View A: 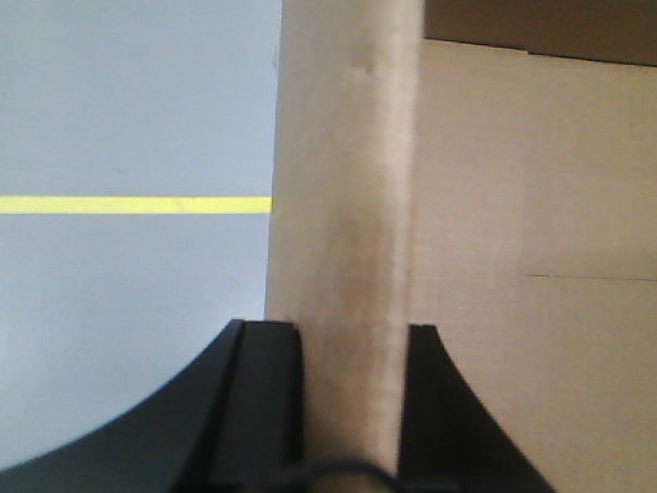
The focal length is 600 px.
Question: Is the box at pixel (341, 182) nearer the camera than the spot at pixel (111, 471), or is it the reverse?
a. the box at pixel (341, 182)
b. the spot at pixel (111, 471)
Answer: b

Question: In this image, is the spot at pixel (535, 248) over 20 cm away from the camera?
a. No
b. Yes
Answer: b

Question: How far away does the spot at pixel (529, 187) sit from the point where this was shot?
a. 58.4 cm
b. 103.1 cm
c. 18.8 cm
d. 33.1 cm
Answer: d

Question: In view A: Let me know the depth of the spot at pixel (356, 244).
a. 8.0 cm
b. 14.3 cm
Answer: a

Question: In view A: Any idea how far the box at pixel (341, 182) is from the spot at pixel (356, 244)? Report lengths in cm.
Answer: 1.2 cm

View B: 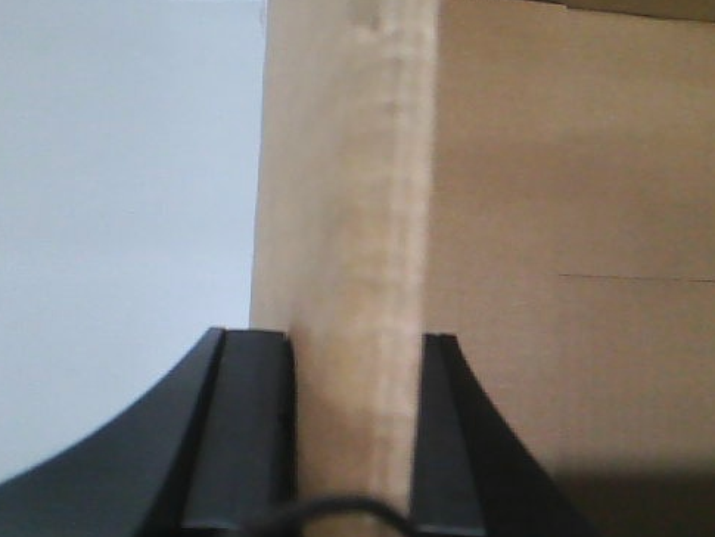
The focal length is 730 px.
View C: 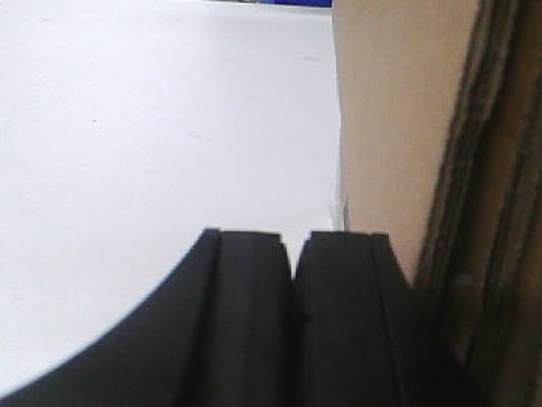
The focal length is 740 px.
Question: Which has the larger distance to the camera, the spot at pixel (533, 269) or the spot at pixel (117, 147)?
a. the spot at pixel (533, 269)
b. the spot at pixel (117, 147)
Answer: b

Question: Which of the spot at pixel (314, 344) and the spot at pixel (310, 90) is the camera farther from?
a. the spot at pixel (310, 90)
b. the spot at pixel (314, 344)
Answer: a

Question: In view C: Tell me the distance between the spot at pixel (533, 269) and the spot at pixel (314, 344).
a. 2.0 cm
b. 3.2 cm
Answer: b

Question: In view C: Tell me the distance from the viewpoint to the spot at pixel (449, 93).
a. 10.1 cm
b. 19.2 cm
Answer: a

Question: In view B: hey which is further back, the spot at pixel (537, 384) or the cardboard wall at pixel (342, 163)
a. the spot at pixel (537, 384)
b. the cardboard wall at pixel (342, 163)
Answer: a

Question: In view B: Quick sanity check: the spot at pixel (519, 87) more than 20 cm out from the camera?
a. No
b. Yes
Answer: b

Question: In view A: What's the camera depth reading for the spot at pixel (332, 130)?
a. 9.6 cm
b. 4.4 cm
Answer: a

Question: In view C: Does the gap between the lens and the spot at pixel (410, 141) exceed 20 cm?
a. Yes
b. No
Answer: b

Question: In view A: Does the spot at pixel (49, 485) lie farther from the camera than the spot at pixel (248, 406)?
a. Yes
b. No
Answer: b

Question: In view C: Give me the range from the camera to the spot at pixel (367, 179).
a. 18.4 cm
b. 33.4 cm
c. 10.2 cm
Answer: a

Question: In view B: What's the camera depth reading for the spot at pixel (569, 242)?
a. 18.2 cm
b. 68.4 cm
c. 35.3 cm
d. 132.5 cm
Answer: c

